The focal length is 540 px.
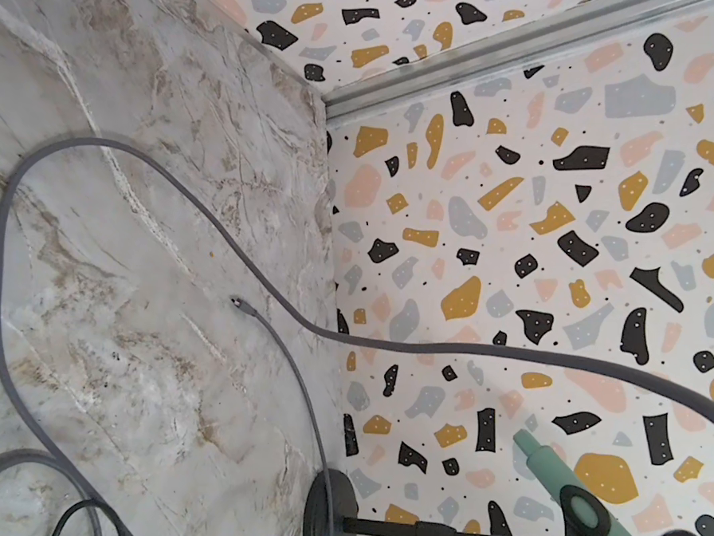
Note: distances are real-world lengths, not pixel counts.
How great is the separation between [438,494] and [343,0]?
571 mm

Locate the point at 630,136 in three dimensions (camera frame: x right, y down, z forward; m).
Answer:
(0.312, -0.139, 0.671)

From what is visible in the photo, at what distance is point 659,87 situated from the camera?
0.67m

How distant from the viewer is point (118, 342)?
1.229 ft

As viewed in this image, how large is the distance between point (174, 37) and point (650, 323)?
1.914 ft

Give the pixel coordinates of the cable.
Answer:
(582, 364)

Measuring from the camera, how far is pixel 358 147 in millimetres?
788

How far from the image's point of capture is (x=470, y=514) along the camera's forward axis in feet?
2.28

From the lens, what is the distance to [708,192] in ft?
2.10

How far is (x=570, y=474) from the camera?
58.3 centimetres

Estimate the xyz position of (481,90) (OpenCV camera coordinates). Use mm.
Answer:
(157, -212, 735)

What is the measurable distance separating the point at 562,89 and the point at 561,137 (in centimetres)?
5.5

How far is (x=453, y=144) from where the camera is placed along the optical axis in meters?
0.74

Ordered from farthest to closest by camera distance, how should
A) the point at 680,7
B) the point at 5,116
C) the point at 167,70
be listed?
the point at 680,7, the point at 167,70, the point at 5,116

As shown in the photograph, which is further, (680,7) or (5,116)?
(680,7)

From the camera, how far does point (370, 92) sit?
0.74 meters

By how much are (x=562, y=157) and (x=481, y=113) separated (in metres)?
0.11

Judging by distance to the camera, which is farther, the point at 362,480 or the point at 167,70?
the point at 362,480
